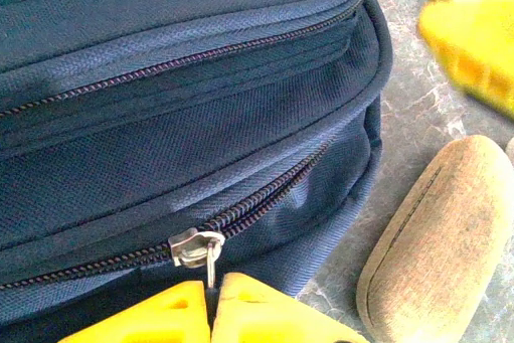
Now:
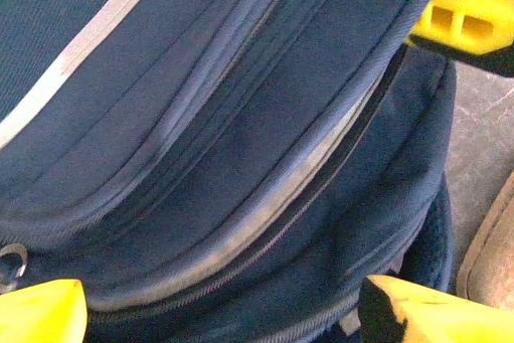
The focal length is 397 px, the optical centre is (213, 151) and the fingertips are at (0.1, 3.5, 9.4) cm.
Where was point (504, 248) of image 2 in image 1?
[408, 256]
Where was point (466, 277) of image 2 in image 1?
[368, 282]
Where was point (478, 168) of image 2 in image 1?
[392, 166]
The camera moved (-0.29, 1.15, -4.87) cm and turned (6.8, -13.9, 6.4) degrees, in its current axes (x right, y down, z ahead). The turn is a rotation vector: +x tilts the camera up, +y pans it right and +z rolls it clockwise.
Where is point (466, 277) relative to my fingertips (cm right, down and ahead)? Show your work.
Match in image 1: (368, 282)
Lens distortion: small
With the camera's turn undone = (368, 282) rotated by (-6.8, 13.9, -6.4) degrees = (526, 333)
Parallax in x = 526 - 466 = 60 px
Pixels from centre = 526 - 213 = 313 px
Depth = (focal length * move right - pixels from centre * move ahead) / parallax = (397 * (-0.29) - 313 * (-4.87)) / 60 = (-115.13 - (-1524.31)) / 60 = 1409.18 / 60 = 23.5 cm
Right of the camera: about 15.1 cm
Down from the camera: about 7.6 cm
Offset = (right, down, depth) - fingertips = (15.1, 7.6, 23.5) - (0.1, 3.5, 9.4) = (15.0, 4.1, 14.1) cm
Between the fingers? no
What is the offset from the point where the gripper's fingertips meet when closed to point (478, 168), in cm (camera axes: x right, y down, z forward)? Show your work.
Match in image 1: (392, 166)
Lens distortion: small
With the camera's turn undone = (392, 166) rotated by (-6.8, 13.9, -6.4) degrees = (531, 190)
Parallax in x = 531 - 478 = 53 px
Pixels from centre = 531 - 213 = 318 px
Depth = (focal length * move right - pixels from centre * move ahead) / parallax = (397 * (-0.29) - 318 * (-4.87)) / 53 = (-115.13 - (-1548.66)) / 53 = 1433.53 / 53 = 27.0 cm
Right of the camera: about 18.3 cm
Down from the camera: about 1.2 cm
Offset = (right, down, depth) - fingertips = (18.3, 1.2, 27.0) - (0.1, 3.5, 9.4) = (18.2, -2.3, 17.6) cm
Between the fingers? no
